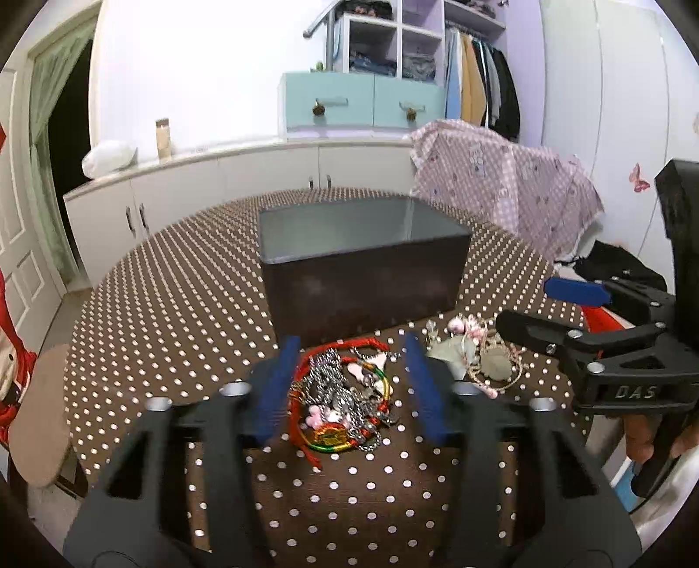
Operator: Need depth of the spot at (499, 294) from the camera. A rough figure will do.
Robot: ~22 cm
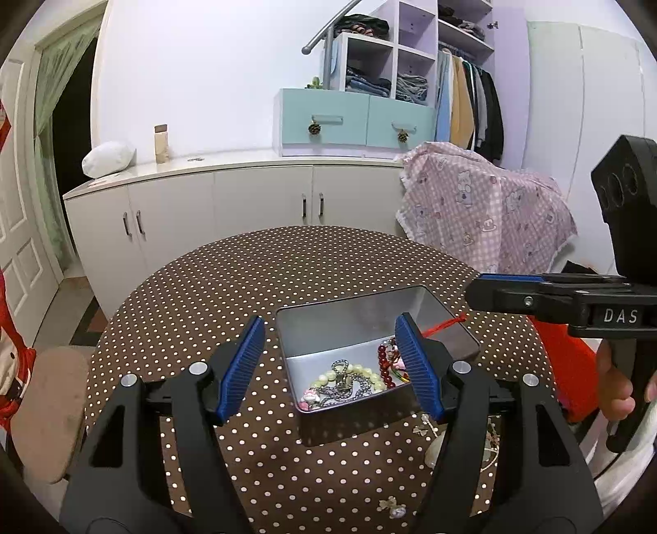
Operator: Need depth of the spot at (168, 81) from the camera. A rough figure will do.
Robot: ~89 cm
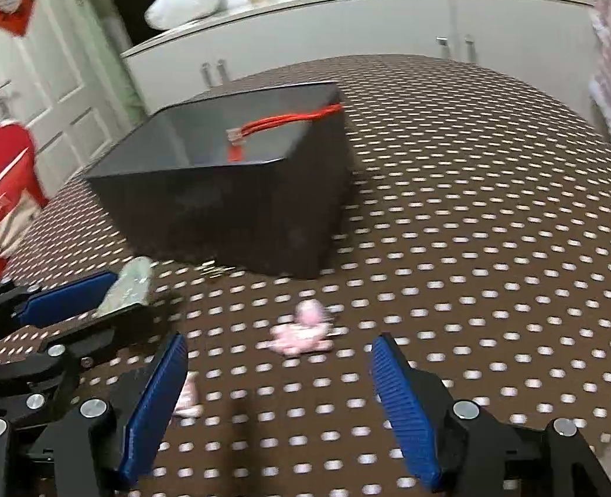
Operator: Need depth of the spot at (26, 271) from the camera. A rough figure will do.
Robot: ~25 cm
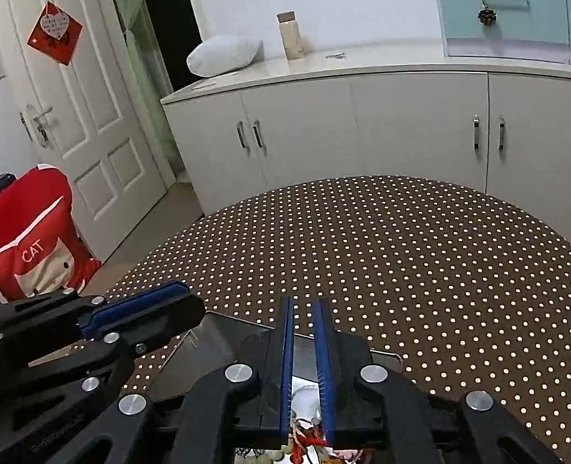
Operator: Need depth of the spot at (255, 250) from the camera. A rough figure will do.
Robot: ~39 cm
